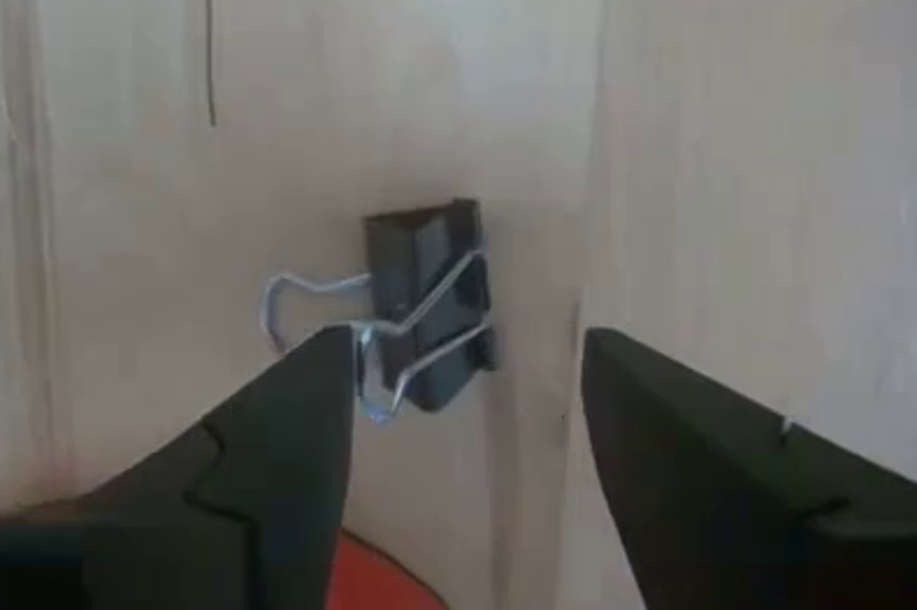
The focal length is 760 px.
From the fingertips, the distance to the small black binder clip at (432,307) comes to 27 millimetres.
